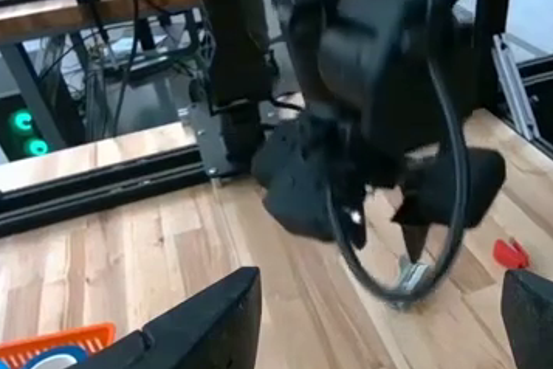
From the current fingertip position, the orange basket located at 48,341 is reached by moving 257 millimeters to the left, 190 millimeters down and 261 millimeters forward.
